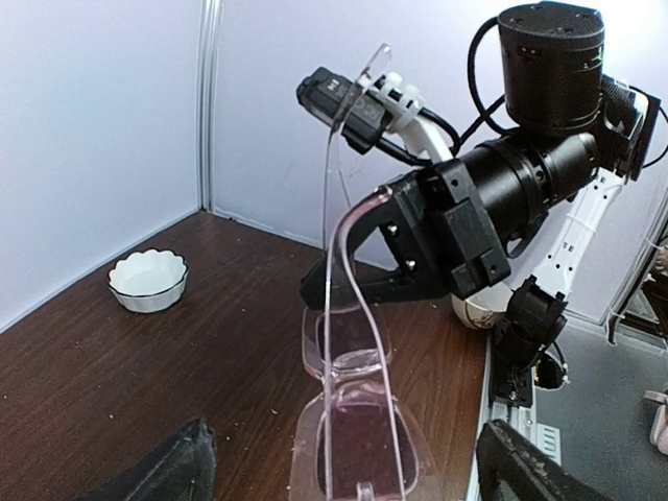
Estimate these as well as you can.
[INFO] the spot at pixel (639, 315) distance from lens (centimeters): 67.9
[INFO] camera-to-spot at pixel (190, 413) distance (centimeters): 36.9
[INFO] sensor-to-spot at pixel (251, 79) distance (centimeters): 69.5
[INFO] distance from camera to the spot at pixel (289, 299) (centimeters): 58.6
[INFO] front-most of the spot at pixel (261, 310), the spot at pixel (130, 449): spot at pixel (130, 449)
